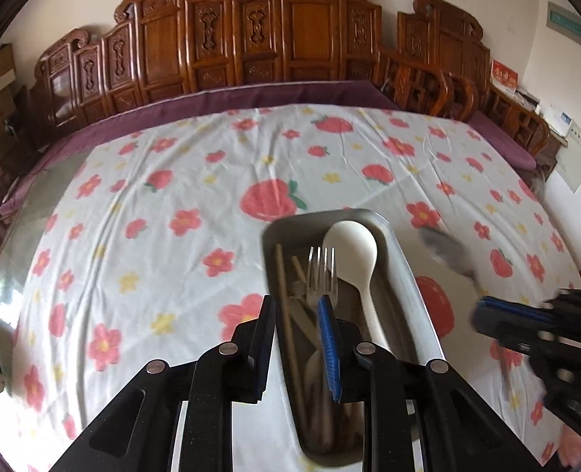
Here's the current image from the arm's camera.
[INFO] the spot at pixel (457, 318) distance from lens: 20.8 cm
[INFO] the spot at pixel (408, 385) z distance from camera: 6.4 cm
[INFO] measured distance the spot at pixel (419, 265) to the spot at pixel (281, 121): 36.9 cm
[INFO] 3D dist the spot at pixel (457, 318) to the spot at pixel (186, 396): 26.4 cm
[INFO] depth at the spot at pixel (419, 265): 25.1 cm
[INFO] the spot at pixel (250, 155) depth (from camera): 37.5 cm
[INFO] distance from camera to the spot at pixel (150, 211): 30.2 cm
